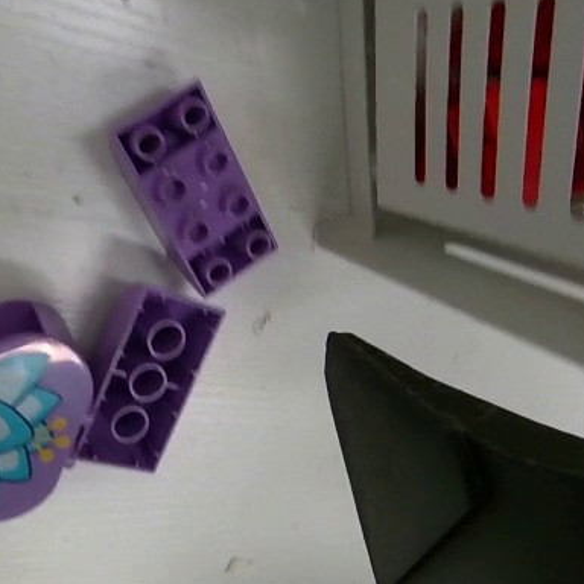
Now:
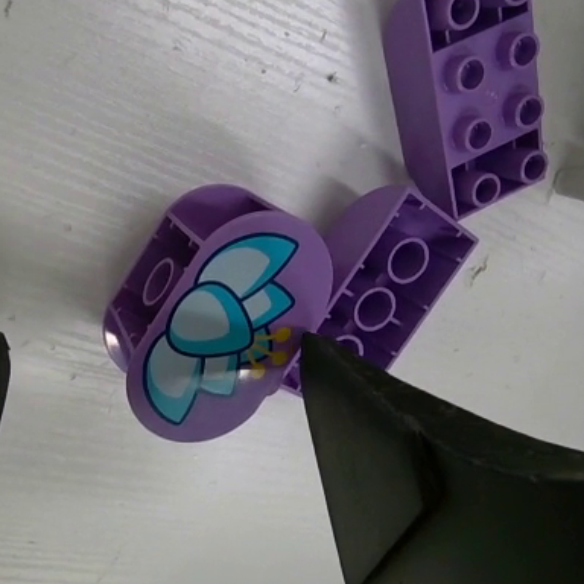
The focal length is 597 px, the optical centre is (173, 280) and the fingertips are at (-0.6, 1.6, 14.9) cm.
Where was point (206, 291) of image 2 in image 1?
out of view
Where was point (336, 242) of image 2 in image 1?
[107, 333]
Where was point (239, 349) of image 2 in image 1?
[23, 442]
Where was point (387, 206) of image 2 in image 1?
[132, 304]
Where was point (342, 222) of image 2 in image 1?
[114, 313]
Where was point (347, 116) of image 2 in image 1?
[102, 225]
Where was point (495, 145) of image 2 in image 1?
[218, 236]
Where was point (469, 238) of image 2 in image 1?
[214, 313]
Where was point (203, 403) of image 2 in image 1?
[5, 489]
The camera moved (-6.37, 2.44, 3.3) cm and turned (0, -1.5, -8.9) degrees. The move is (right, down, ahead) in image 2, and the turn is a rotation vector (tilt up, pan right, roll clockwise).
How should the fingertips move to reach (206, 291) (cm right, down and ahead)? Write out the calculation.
Match in image 1: out of view, so can't triangulate
Estimated depth ≈ 13.8 cm
Right of the camera = (x - centre x) × depth / focal length = (206 - 173) × 13.8 / 597 = 0.8 cm
Down from the camera = (y - centre y) × depth / focal length = (291 - 280) × 13.8 / 597 = 0.3 cm
From the fingertips = (right, down, depth) - fingertips = (0.8, 0.3, 13.8) - (-0.6, 1.6, 14.9) = (1.4, -1.3, -1.1) cm
If I closed now, would that point be between the fingertips? maybe
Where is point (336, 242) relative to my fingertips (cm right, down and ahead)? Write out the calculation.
Match in image 1: (107, 333)
Lens distortion: small
Without the rotation = (107, 333) rotated by (0, 1.5, 8.9) degrees = (115, 323)
Disparity in x = 115 - 336 = -221 px
Pixels from centre = 115 - 173 = -58 px
Depth = (focal length × move right - pixels from centre × move ahead) / disparity = (597 × (-6.37) - (-58) × 3.3) / (-221) = (-3802.89 - (-191.4)) / (-221) = -3611.49 / (-221) = 16.3 cm
Right of the camera = (x - centre x) × depth / focal length = (336 - 173) × 16.3 / 597 = 4.5 cm
Down from the camera = (y - centre y) × depth / focal length = (242 - 280) × 16.3 / 597 = -1.0 cm
From the fingertips = (right, down, depth) - fingertips = (4.5, -1.0, 16.3) - (-0.6, 1.6, 14.9) = (5.1, -2.6, 1.4) cm
If I closed now, would that point be between the fingertips? no
